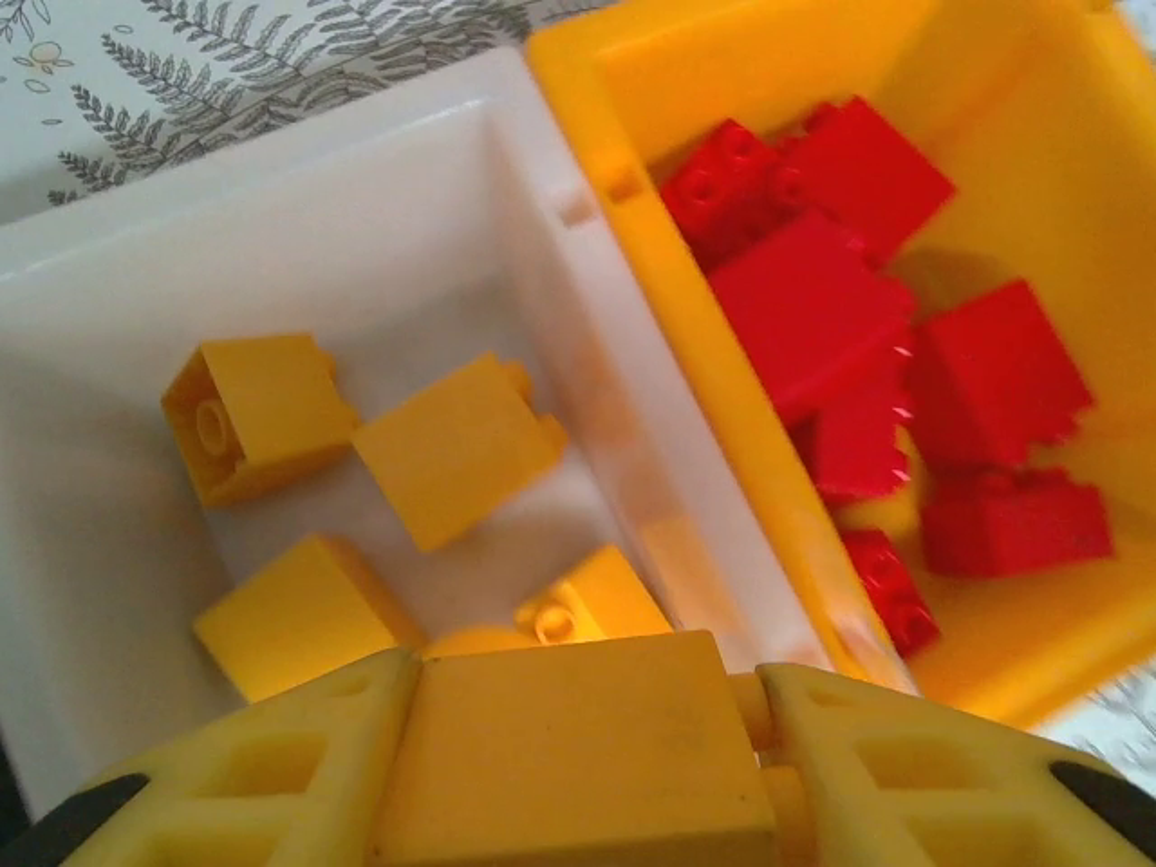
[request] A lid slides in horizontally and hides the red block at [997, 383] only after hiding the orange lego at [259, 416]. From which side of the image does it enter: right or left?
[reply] Left
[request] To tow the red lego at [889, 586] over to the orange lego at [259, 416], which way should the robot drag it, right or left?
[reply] Left
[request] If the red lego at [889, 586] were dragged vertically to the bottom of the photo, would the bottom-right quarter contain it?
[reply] Yes
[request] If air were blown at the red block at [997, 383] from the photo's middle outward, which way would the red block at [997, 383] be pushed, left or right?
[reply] Right
